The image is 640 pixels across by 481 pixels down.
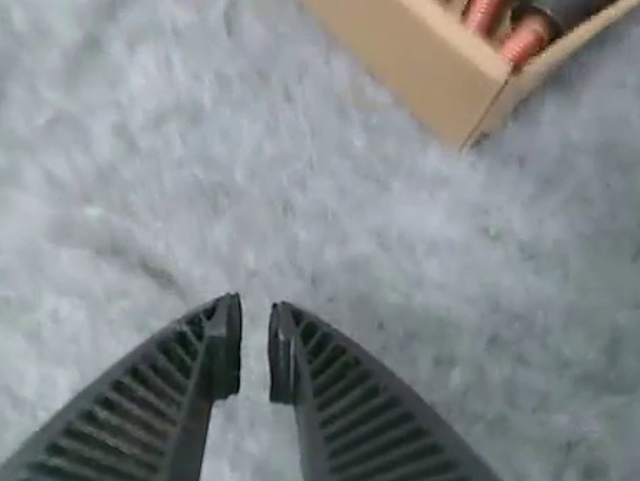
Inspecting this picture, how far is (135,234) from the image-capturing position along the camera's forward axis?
163mm

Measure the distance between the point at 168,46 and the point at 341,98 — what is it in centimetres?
5.1

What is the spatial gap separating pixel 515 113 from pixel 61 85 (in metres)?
0.123

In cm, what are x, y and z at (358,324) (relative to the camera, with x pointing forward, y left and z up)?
(15.8, -0.9, -2.0)

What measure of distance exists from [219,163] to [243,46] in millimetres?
35

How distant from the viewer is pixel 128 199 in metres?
0.165

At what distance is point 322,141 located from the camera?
0.169 metres

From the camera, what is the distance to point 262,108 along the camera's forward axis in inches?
6.78

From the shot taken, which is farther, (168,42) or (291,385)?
(168,42)

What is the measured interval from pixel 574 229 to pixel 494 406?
0.048m

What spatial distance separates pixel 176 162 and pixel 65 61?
0.045 meters

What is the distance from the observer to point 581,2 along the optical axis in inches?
6.54

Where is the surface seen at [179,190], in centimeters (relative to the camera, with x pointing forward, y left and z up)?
(16.5, 3.6, 1.3)

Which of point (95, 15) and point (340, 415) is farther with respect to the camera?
point (95, 15)

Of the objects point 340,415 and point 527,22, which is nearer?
point 340,415

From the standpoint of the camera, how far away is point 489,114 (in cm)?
15.2

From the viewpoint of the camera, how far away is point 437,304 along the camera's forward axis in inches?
6.28

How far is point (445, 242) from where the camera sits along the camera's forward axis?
16.3 cm

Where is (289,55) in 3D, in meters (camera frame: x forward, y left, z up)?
(0.175, 0.008, 0.051)

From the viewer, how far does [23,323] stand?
0.157 metres

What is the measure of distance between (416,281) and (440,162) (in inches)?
1.26
